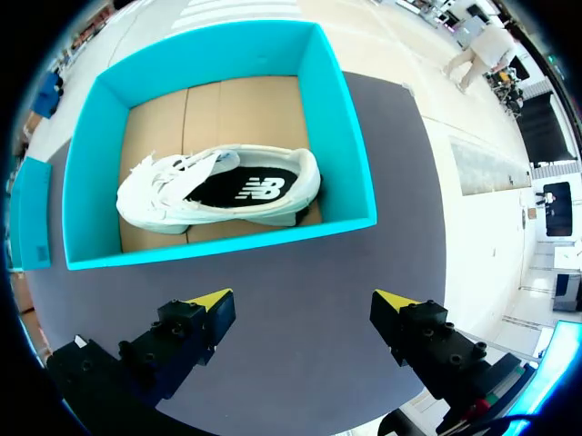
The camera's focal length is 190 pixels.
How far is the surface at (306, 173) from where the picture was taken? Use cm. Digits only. 16.8
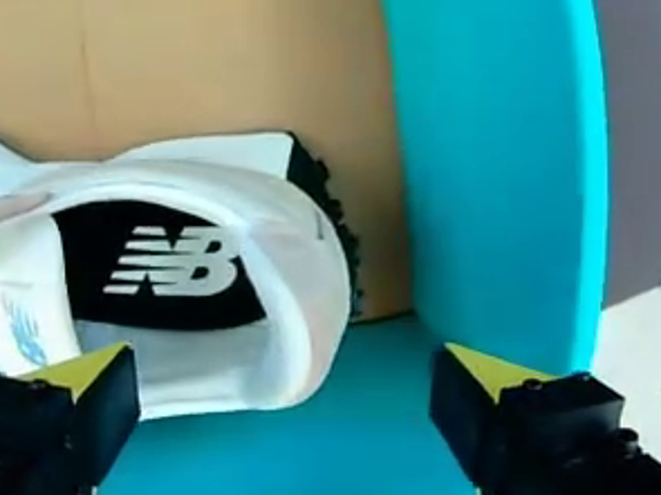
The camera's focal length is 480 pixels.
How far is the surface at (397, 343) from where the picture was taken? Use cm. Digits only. 22.5
